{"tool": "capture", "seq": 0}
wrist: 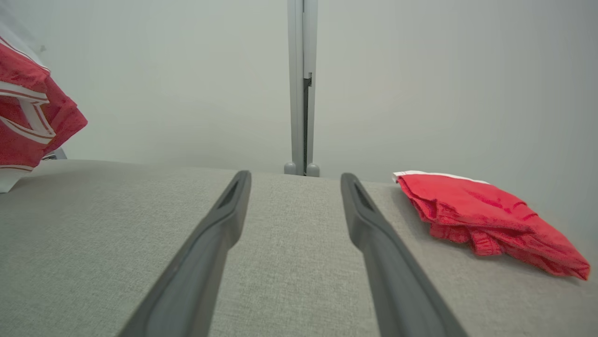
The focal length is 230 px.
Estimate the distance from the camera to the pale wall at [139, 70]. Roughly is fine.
~65 cm

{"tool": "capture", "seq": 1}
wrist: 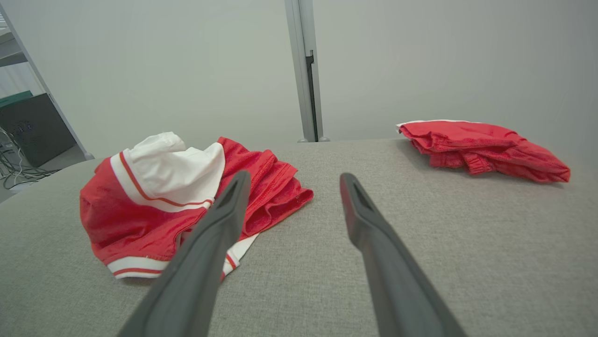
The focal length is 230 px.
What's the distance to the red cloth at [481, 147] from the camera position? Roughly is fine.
~26 cm

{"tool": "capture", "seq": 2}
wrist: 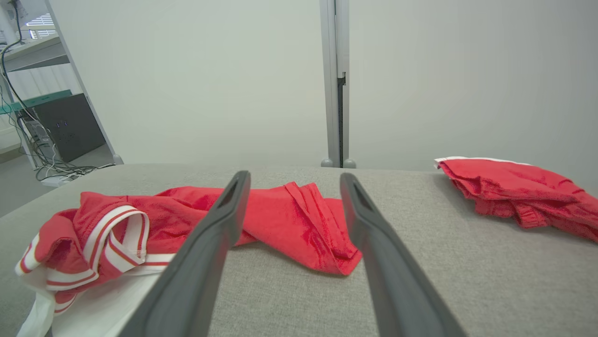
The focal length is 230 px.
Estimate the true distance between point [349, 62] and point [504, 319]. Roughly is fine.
~56 cm

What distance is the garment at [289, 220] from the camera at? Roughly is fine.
~24 cm

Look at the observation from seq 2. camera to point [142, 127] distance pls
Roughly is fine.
~88 cm

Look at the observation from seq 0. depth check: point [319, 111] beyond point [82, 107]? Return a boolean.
false

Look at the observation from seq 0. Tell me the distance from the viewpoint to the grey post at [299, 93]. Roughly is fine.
~60 cm

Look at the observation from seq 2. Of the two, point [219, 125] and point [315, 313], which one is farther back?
point [219, 125]

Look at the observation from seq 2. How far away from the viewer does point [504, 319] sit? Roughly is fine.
~17 cm

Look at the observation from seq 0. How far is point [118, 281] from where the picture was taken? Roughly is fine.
~21 cm

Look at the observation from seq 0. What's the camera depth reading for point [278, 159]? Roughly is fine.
~69 cm

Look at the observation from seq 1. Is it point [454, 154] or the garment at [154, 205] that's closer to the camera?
the garment at [154, 205]

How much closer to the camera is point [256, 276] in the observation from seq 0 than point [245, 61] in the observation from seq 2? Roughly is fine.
44 cm

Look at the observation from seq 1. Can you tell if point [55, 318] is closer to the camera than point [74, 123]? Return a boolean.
true

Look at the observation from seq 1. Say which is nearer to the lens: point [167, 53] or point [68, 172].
point [68, 172]

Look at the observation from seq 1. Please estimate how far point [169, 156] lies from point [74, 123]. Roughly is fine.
~104 cm

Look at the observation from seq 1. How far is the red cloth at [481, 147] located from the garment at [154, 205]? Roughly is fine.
~36 cm

